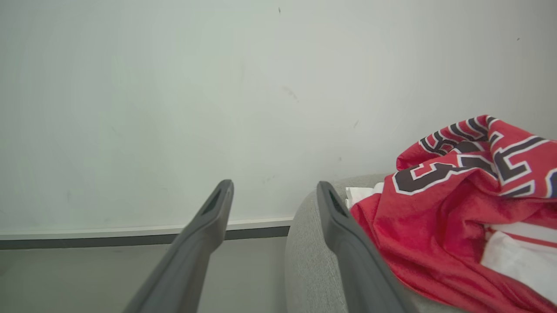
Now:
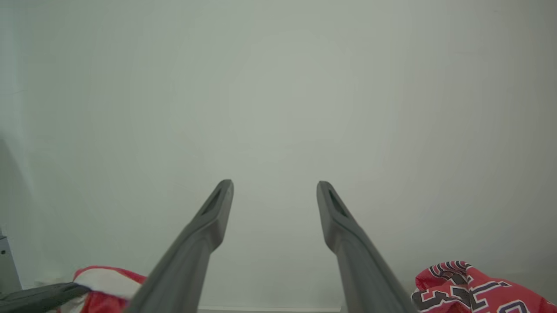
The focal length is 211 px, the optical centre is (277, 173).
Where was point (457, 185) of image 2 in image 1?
[444, 72]
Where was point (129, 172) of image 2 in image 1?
out of view
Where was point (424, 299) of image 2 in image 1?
[416, 176]
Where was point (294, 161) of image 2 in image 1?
[238, 26]
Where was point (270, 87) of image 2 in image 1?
out of view
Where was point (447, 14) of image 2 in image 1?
out of view
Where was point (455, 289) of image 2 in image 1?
[465, 159]
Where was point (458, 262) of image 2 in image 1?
[472, 121]
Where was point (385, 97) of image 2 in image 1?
out of view
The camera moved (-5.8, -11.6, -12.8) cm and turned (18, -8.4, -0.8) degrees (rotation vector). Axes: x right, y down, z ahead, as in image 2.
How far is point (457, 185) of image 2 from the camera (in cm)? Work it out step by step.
In image 1: (444, 72)
Lens distortion: too large to triangulate
Estimated depth ~ 59.0 cm
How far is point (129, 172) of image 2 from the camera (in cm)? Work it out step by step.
In image 1: out of view, so can't triangulate
Estimated depth ~ 67.3 cm
